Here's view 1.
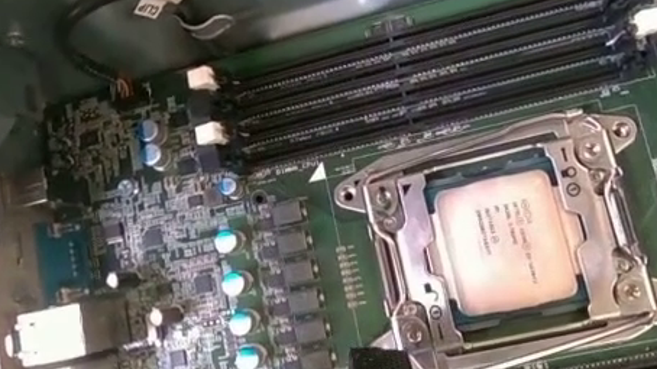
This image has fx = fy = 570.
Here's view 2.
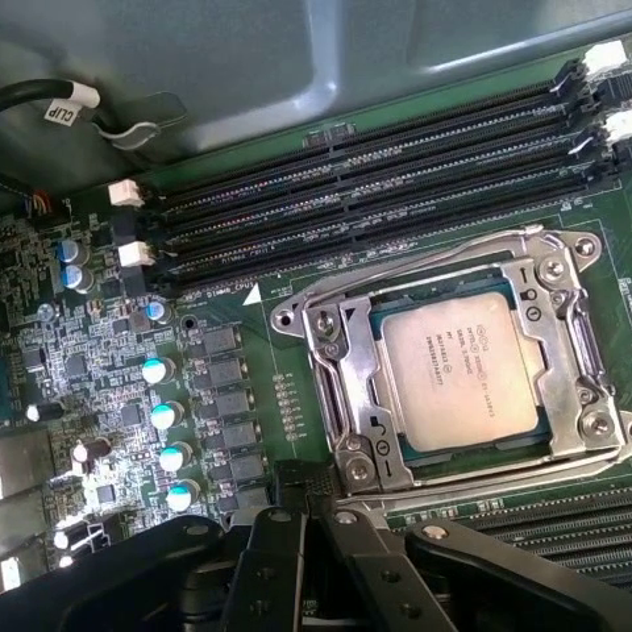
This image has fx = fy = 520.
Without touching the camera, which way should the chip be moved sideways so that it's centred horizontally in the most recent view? Left
